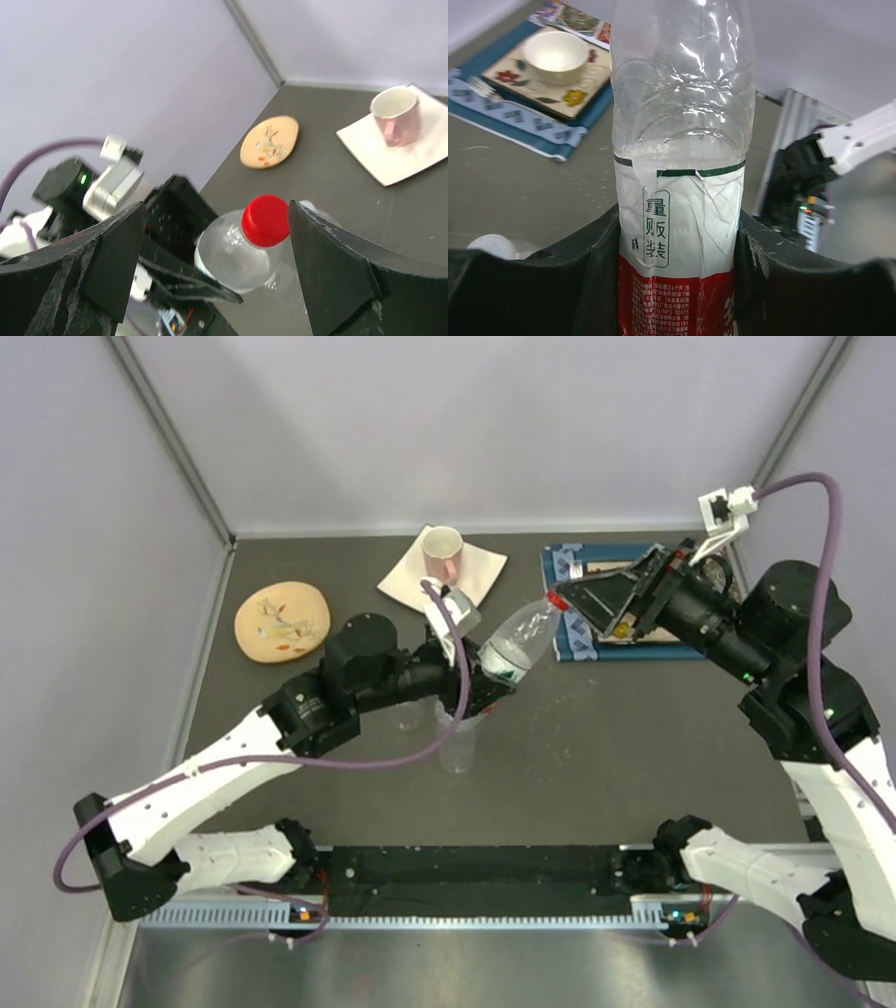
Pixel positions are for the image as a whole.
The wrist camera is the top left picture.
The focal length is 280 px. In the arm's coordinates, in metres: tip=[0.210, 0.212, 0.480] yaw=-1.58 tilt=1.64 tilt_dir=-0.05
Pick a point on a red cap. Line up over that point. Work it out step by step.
Red cap: pixel (266, 220)
Spot straight below the gripper: (245, 233)
Error right in the picture ~ 0.015 m
Error up in the picture ~ 0.004 m
Picture right, in the arm's axes = (cos(yaw), sin(yaw)) = (cos(-1.58), sin(-1.58)) = (-0.009, -1.000)
Picture up, in the arm's axes = (-sin(yaw), cos(yaw)) = (1.000, -0.009)
Move = error right * picture right + error up * picture up = 0.015 * (-0.009, -1.000) + 0.004 * (1.000, -0.009) = (0.004, -0.015) m
Target = tip + move = (0.210, 0.212) + (0.004, -0.015) = (0.214, 0.197) m
Distance to move = sqrt(0.004**2 + (-0.015)**2) = 0.016 m
Lined up before the move (within 0.02 m)? 0.016 < 0.02, so yes
